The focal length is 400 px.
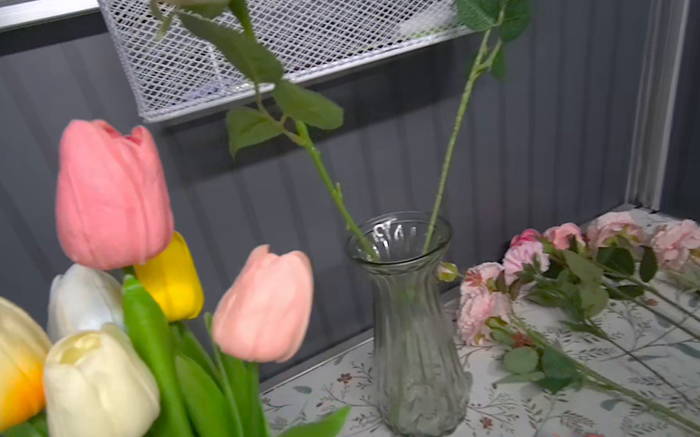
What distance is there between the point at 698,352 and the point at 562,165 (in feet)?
1.086

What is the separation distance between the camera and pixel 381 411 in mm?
424

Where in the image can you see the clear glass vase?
(412, 335)

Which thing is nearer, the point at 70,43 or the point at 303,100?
the point at 303,100

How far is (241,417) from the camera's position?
0.570 feet

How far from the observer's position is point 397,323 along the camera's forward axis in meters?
0.361

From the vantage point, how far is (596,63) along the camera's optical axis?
0.662 meters

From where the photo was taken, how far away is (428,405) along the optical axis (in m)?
0.389

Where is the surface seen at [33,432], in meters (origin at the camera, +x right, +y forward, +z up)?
(-0.114, 0.133, -0.072)

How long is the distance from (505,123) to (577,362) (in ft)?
1.079

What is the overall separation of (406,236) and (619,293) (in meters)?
0.332

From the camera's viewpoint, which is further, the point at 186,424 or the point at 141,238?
the point at 186,424

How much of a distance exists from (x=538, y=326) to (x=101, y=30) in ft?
1.928

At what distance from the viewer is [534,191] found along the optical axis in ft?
2.222

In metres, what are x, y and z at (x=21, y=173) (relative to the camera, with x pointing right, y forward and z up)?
(-0.321, 0.383, 0.039)

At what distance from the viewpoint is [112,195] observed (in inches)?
4.84

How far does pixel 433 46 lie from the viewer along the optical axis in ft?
1.770

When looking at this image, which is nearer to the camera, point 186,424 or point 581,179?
point 186,424
